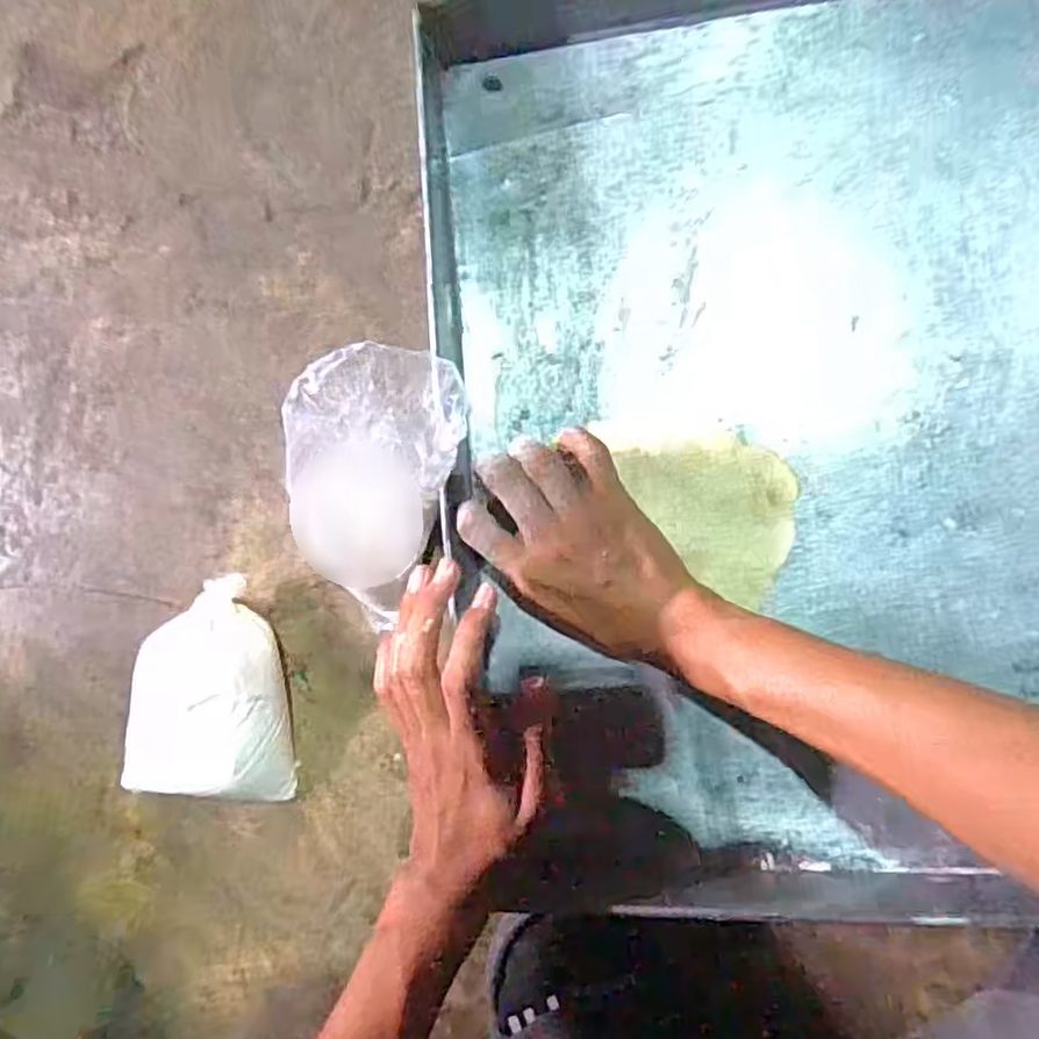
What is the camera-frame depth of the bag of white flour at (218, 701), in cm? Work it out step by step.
Edge pixels: (231, 573), (231, 800)
Physical size across the line of sight ≈ 14.2 cm
Apparent size = 800 − 573 = 227 px
Focal length ≈ 750 px
Distance = focal length × physical size / apparent size = 750 × 14.2 / 227 = 46.9 cm
